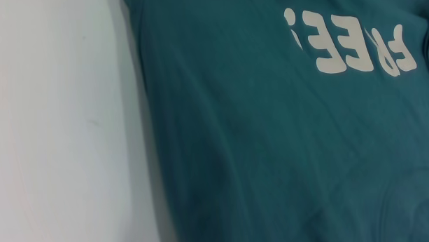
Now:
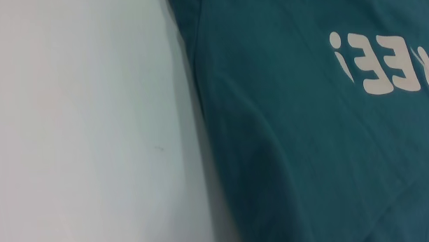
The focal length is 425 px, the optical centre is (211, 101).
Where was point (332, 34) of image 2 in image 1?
[286, 10]
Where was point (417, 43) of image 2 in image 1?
[371, 25]
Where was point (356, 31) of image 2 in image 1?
[311, 8]
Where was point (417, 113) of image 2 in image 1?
[370, 93]
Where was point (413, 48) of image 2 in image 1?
[367, 29]
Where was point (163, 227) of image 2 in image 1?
[97, 206]
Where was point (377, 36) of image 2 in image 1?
[332, 16]
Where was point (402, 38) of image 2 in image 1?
[356, 18]
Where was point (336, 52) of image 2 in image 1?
[290, 29]
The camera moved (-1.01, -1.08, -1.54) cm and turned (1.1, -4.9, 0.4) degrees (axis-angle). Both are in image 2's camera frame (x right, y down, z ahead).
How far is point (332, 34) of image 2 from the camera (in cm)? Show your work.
Match in image 1: (286, 10)
Lens distortion: small
With the camera's turn undone = (286, 10) rotated by (-1.1, 4.9, -0.4) degrees = (323, 16)
Parallax in y = 16 - 34 = -18 px
Pixels from centre = 16 - 101 = -85 px
Depth = (focal length * move down - pixels from centre * move ahead) / parallax = (425 * (-1.08) - (-85) * (-1.54)) / (-18) = (-459 - 130.9) / (-18) = -589.9 / (-18) = 32.8 cm
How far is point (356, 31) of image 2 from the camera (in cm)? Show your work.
Match in image 1: (311, 8)
Lens distortion: small
With the camera's turn undone = (311, 8) rotated by (-1.1, 4.9, -0.4) degrees = (349, 14)
Parallax in y = 14 - 31 = -17 px
Pixels from centre = 14 - 101 = -87 px
Depth = (focal length * move down - pixels from centre * move ahead) / parallax = (425 * (-1.08) - (-87) * (-1.54)) / (-17) = (-459 - 133.98) / (-17) = -592.98 / (-17) = 34.9 cm
